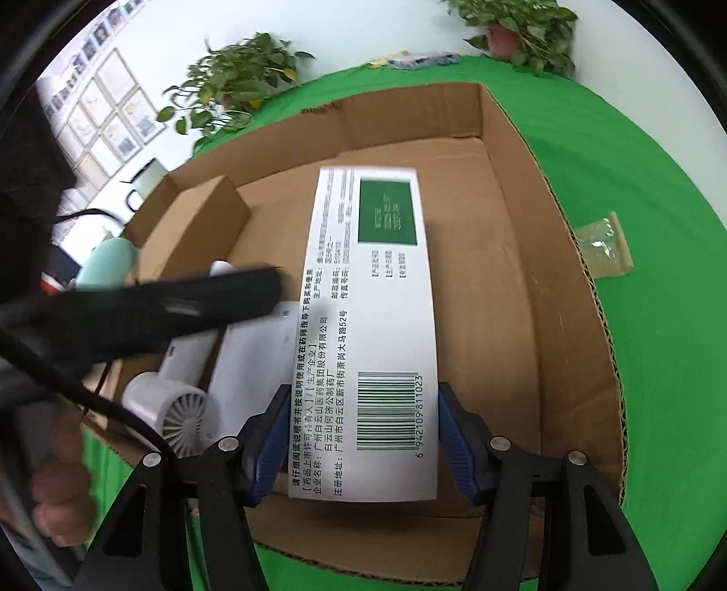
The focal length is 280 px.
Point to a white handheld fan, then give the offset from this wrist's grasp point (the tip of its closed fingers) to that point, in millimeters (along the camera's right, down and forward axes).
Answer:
(176, 409), offset (-117, 22, 9)

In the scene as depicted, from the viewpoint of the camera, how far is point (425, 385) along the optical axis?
110 millimetres

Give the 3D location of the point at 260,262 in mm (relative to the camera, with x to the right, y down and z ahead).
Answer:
(-95, -50, 241)

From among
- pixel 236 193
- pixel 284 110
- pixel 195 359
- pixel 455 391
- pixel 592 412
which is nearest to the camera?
pixel 592 412

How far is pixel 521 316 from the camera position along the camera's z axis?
149 mm

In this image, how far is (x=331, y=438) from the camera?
4.05 inches

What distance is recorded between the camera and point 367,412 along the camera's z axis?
107mm

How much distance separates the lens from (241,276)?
0.284 ft

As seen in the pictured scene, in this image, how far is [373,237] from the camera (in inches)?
5.45

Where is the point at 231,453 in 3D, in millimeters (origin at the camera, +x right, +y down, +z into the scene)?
(-40, 42, 71)

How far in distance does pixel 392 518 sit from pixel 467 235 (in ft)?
0.620

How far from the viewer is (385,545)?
0.087 m

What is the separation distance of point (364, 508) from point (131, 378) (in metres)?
0.181

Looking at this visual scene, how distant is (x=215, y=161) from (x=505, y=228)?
14.31 inches

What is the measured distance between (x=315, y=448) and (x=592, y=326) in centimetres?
11.8

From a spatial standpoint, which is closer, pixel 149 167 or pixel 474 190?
pixel 474 190

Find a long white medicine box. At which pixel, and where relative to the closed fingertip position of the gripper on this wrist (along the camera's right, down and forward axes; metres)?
[372,282], offset (0.003, -0.052, -0.001)

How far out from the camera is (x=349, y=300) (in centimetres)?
12.5

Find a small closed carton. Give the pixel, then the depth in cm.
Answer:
(200, 227), 22.0 cm

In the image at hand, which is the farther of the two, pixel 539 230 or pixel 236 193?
pixel 236 193

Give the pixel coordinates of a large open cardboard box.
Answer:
(541,191)

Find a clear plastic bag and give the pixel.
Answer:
(604, 246)
